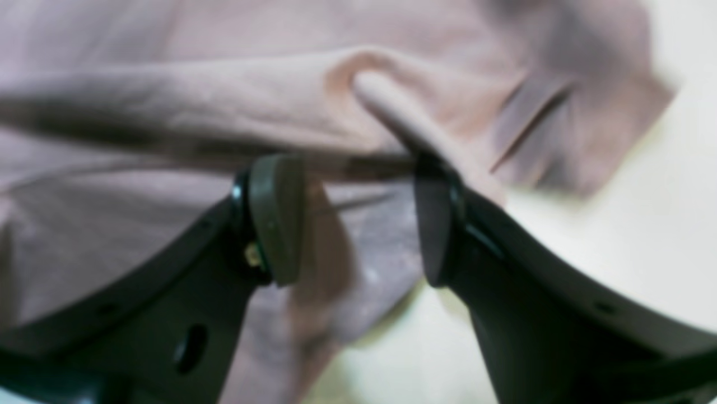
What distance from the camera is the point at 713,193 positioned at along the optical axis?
11.1 centimetres
